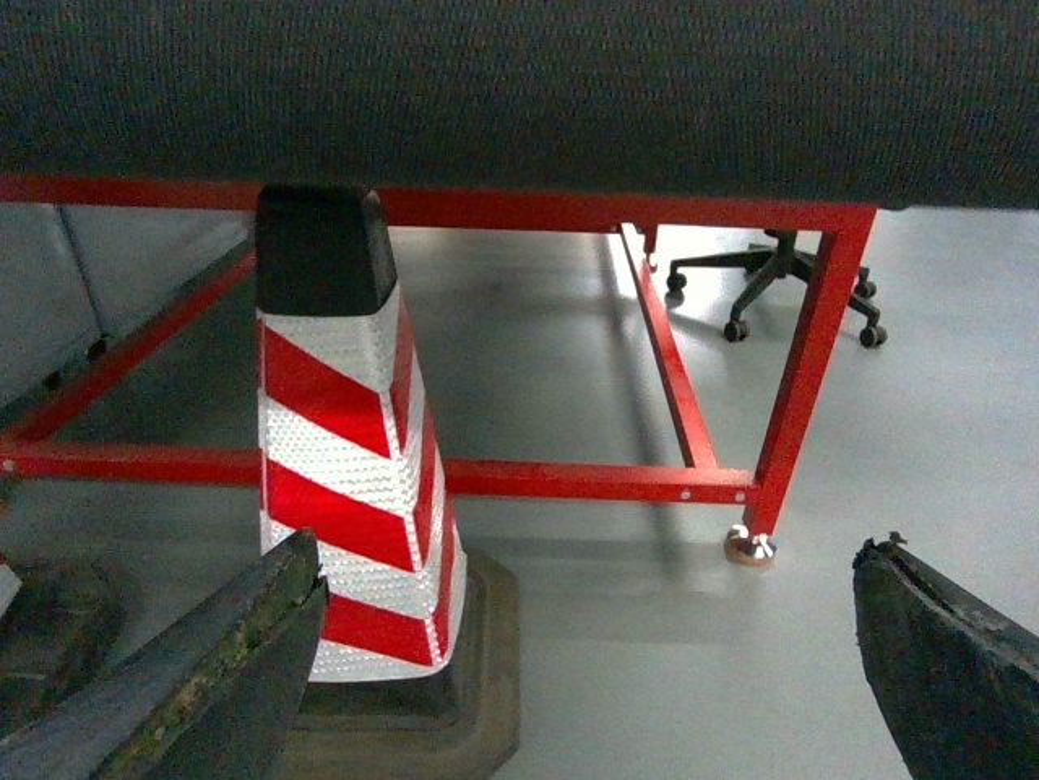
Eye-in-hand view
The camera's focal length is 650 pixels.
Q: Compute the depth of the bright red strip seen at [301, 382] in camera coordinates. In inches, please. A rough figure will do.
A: Roughly 22 in from the viewpoint.
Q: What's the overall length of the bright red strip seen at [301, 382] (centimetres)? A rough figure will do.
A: 12 cm or so.
